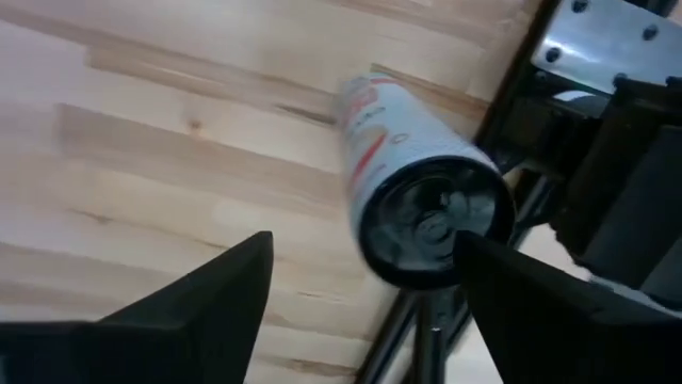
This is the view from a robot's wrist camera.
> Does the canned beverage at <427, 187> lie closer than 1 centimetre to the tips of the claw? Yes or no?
no
